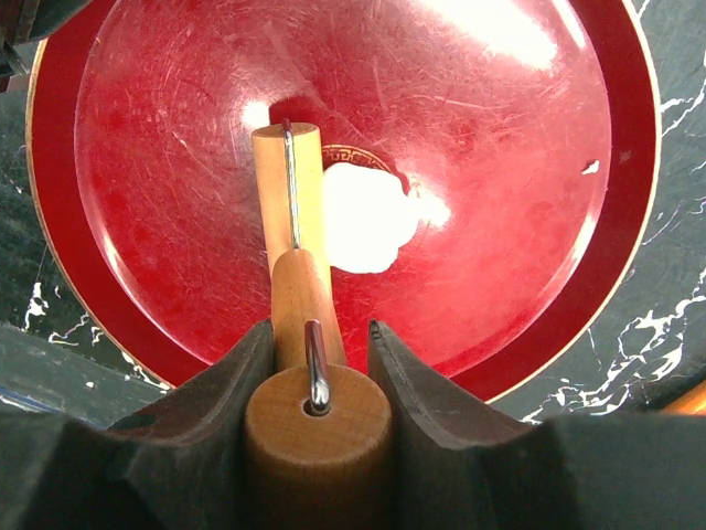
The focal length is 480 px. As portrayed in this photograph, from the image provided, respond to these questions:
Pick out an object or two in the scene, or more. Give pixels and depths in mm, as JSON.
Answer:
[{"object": "red plate", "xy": [632, 166], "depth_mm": 235}, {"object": "dough", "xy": [368, 215], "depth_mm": 242}, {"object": "wooden roller", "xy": [277, 188], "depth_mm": 203}]

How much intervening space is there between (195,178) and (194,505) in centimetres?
21.3

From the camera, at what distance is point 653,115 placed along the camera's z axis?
8.42 inches

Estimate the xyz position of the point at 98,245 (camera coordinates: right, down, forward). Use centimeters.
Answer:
(-14.5, -1.1, 26.5)

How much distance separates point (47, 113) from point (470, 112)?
201 mm

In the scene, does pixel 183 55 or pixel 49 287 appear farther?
pixel 49 287

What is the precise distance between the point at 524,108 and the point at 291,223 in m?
0.126

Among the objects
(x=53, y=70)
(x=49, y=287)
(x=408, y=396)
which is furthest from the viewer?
(x=49, y=287)

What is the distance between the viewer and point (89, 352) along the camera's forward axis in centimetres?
31.2

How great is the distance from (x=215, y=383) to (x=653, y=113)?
0.714 feet

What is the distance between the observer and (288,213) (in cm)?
20.5

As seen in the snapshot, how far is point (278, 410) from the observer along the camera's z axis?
0.091 meters

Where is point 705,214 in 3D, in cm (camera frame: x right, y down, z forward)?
(19.0, -2.7, 26.7)

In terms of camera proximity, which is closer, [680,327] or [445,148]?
[445,148]

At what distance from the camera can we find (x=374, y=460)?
0.273ft

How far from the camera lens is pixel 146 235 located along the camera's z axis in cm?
26.5

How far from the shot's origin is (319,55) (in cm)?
22.1

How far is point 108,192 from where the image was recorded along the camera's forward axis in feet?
0.827
